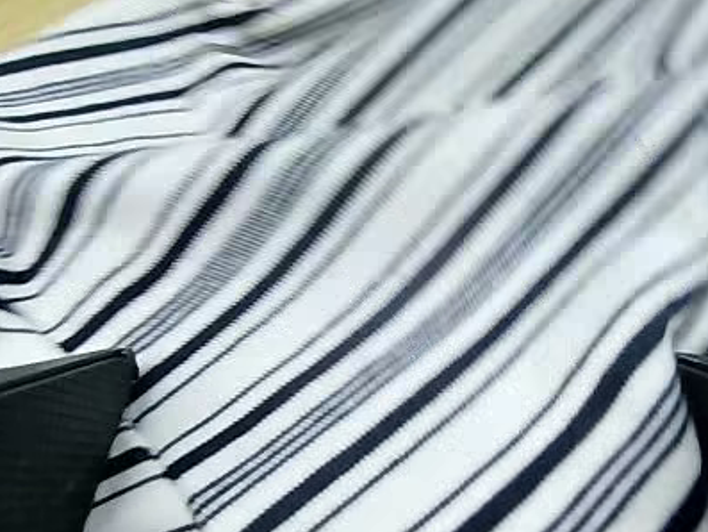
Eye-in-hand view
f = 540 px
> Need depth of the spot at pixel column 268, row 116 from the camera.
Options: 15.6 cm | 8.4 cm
15.6 cm
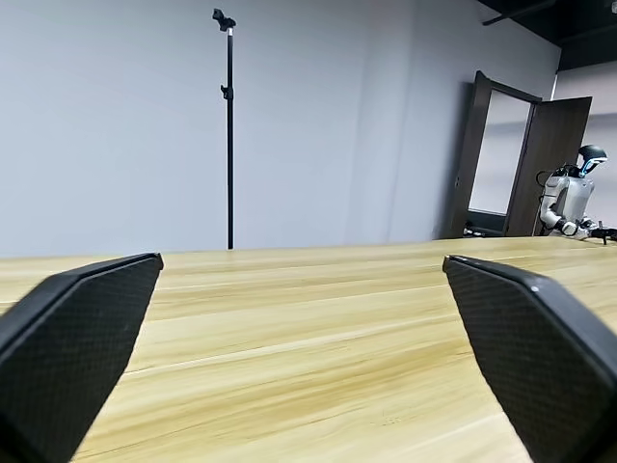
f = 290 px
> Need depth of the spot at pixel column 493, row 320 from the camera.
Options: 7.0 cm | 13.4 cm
7.0 cm
